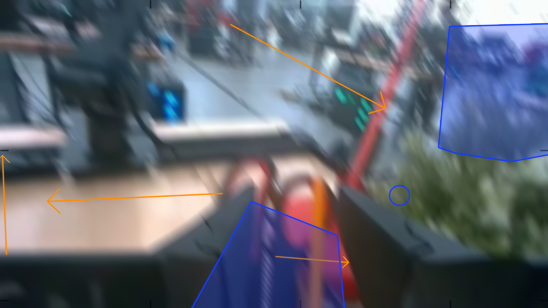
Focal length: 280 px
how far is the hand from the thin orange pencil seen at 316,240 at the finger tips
0.069m.
